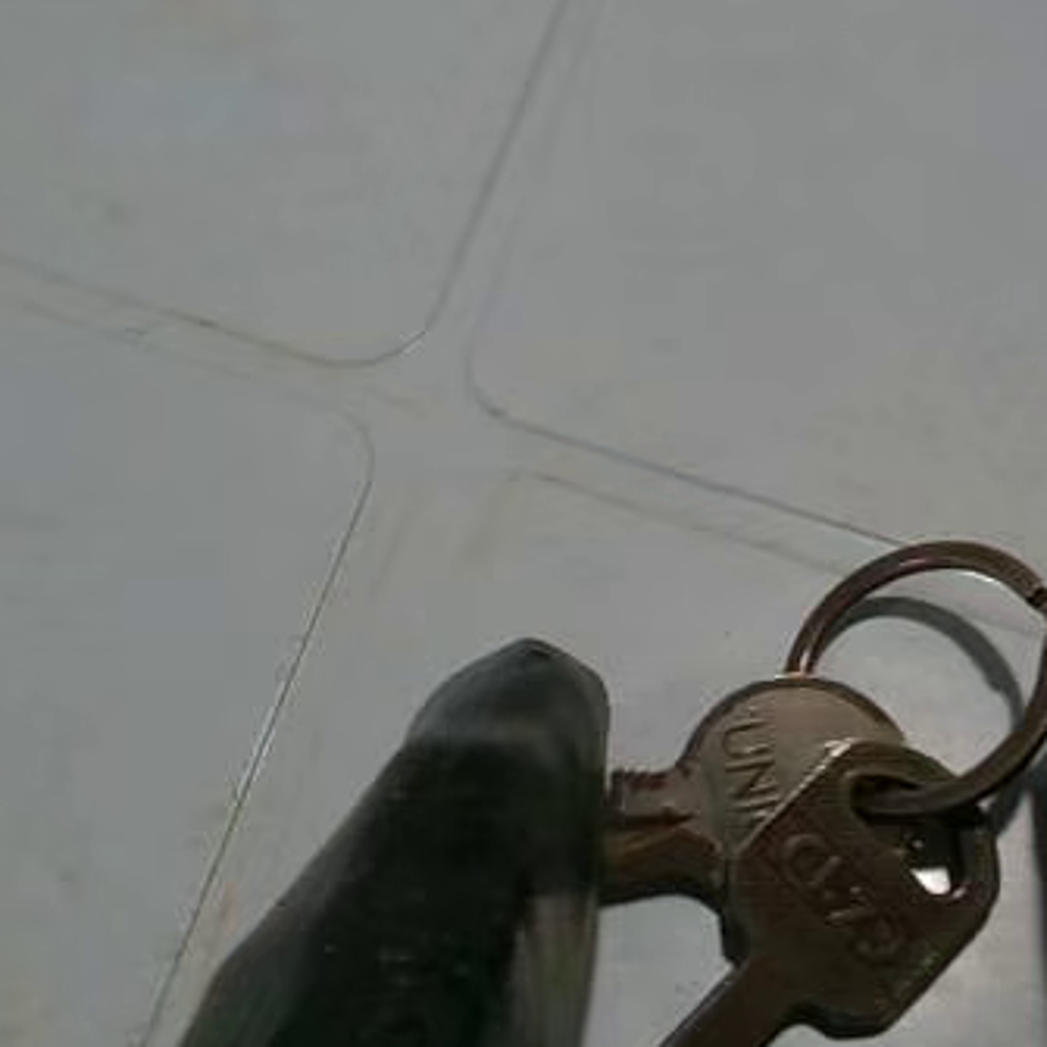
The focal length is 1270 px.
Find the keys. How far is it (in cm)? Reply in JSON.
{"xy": [804, 854], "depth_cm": 10.2}
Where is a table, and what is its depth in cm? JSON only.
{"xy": [979, 223], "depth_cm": 14.2}
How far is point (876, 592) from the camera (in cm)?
12.1
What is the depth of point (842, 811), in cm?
10.4
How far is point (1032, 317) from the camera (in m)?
0.136
